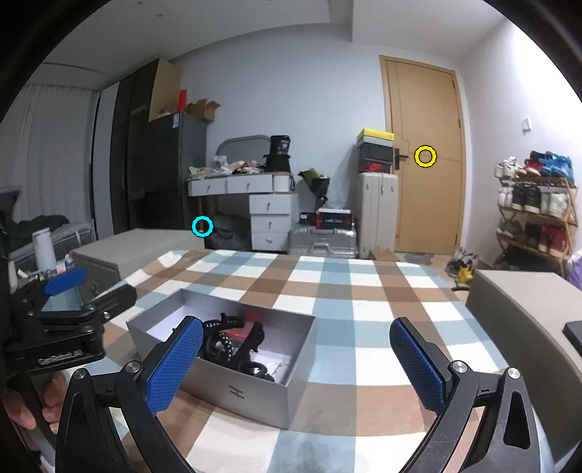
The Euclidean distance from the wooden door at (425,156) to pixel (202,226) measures 8 feet.
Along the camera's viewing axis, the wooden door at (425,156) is 6 feet out.
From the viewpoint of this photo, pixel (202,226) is 7 feet away.
